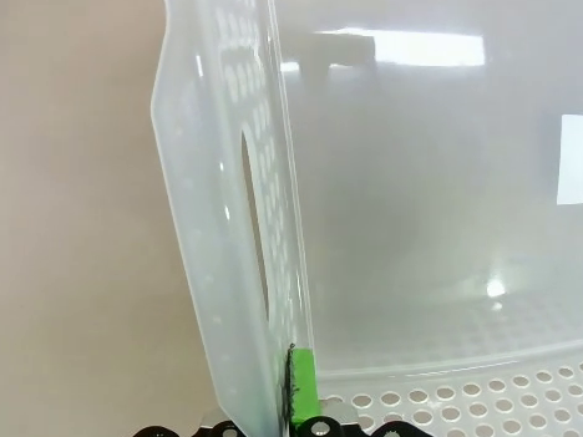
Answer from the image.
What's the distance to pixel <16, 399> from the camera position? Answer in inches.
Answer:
Looks like 9.1 inches.
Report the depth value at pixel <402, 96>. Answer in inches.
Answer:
About 6.7 inches.
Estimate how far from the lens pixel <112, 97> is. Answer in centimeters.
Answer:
17.2 centimeters from the camera.
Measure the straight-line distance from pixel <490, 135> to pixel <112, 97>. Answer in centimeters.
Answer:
Estimated: 15.7 centimeters.
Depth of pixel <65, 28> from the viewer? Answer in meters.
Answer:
The depth is 0.165 meters.
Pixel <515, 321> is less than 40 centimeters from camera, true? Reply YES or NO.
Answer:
YES.
